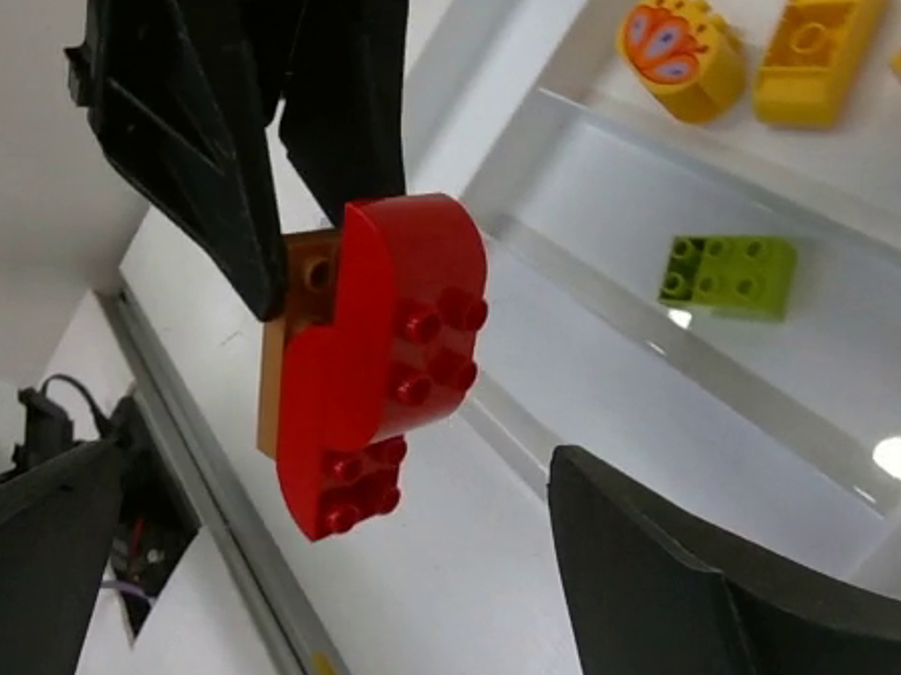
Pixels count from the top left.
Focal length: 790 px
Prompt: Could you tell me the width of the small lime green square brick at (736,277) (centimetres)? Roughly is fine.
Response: About 3 cm, judging by the image.

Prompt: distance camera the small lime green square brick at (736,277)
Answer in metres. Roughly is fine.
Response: Roughly 0.32 m.

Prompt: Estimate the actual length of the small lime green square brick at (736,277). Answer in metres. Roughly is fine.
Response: It measures roughly 0.05 m.

